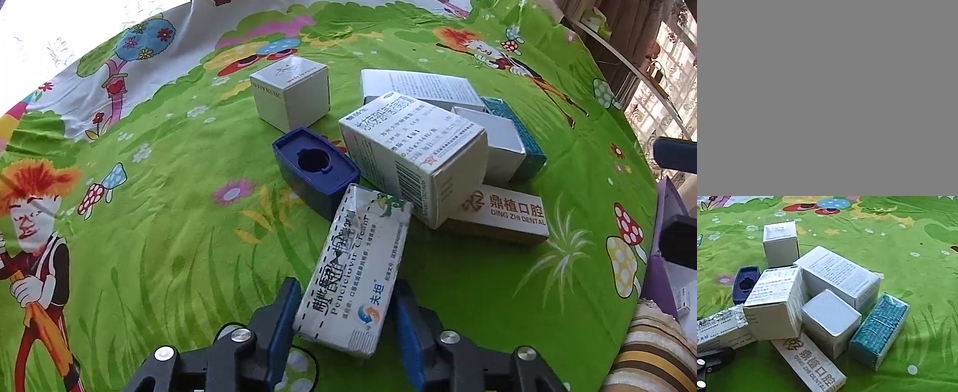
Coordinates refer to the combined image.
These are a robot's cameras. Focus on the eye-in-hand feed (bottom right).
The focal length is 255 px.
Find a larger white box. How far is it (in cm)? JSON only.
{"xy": [842, 277], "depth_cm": 24.3}
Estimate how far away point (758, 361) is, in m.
0.233
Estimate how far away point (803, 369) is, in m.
0.213
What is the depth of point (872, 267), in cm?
30.6
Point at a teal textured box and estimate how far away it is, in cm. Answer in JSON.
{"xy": [880, 331], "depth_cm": 22.1}
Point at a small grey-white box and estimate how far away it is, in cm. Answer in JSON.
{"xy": [832, 321], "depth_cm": 21.1}
